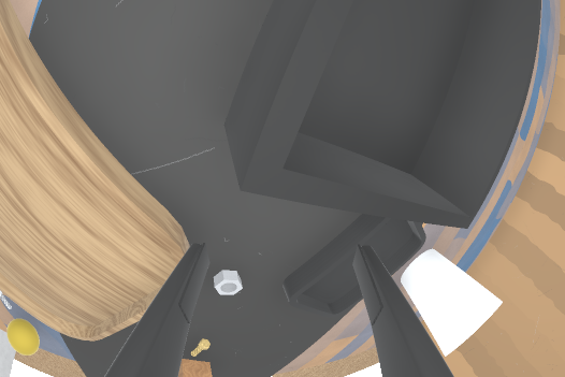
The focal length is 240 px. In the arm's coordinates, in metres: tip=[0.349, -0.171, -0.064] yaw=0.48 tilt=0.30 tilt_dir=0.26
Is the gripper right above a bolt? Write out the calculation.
Bolt: pixel (202, 345)
Where the gripper would land: (265, 218)
Error right in the image ≈ -0.067 m
Error up in the image ≈ -0.134 m
Image right, in the arm's axes = (cos(yaw), sin(yaw)) = (cos(0.48), sin(0.48)) = (0.887, 0.462)
Image up, in the arm's axes = (-sin(yaw), cos(yaw)) = (-0.462, 0.887)
Move = error right * image right + error up * image up = -0.067 * (0.887, 0.462) + (-0.134) * (-0.462, 0.887) = (0.002, -0.150) m
New position = tip + move = (0.349, -0.171) + (0.002, -0.150) = (0.351, -0.321) m
Distance to move = sqrt(0.002^2 + (-0.150)^2) = 0.150 m
Lined up (within 0.02 m)? 0.150 >= 0.02, so no
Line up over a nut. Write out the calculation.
Nut: pixel (225, 278)
Where the gripper would land: (265, 218)
Error right in the image ≈ -0.028 m
Error up in the image ≈ -0.037 m
Image right, in the arm's axes = (cos(yaw), sin(yaw)) = (cos(0.48), sin(0.48)) = (0.887, 0.462)
Image up, in the arm's axes = (-sin(yaw), cos(yaw)) = (-0.462, 0.887)
Move = error right * image right + error up * image up = -0.028 * (0.887, 0.462) + (-0.037) * (-0.462, 0.887) = (-0.008, -0.046) m
New position = tip + move = (0.349, -0.171) + (-0.008, -0.046) = (0.341, -0.217) m
Distance to move = sqrt((-0.008)^2 + (-0.046)^2) = 0.047 m
Lined up before moving (within 0.02 m)? 0.047 >= 0.02, so no
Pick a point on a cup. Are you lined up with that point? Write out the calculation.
Cup: pixel (447, 299)
Where the gripper would land: (265, 218)
Error right in the image ≈ 0.153 m
Error up in the image ≈ -0.096 m
Image right, in the arm's axes = (cos(yaw), sin(yaw)) = (cos(0.48), sin(0.48)) = (0.887, 0.462)
Image up, in the arm's axes = (-sin(yaw), cos(yaw)) = (-0.462, 0.887)
Move = error right * image right + error up * image up = 0.153 * (0.887, 0.462) + (-0.096) * (-0.462, 0.887) = (0.180, -0.014) m
New position = tip + move = (0.349, -0.171) + (0.180, -0.014) = (0.529, -0.185) m
Distance to move = sqrt(0.180^2 + (-0.014)^2) = 0.181 m
Lined up (within 0.02 m)? 0.181 >= 0.02, so no
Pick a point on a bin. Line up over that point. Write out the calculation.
Bin: pixel (392, 66)
Where the gripper would land: (265, 218)
Error right in the image ≈ 0.068 m
Error up in the image ≈ 0.083 m
Image right, in the arm's axes = (cos(yaw), sin(yaw)) = (cos(0.48), sin(0.48)) = (0.887, 0.462)
Image up, in the arm's axes = (-sin(yaw), cos(yaw)) = (-0.462, 0.887)
Move = error right * image right + error up * image up = 0.068 * (0.887, 0.462) + 0.083 * (-0.462, 0.887) = (0.022, 0.105) m
New position = tip + move = (0.349, -0.171) + (0.022, 0.105) = (0.371, -0.066) m
Distance to move = sqrt(0.022^2 + 0.105^2) = 0.107 m
Lined up before moving (within 0.02 m)? 0.107 >= 0.02, so no
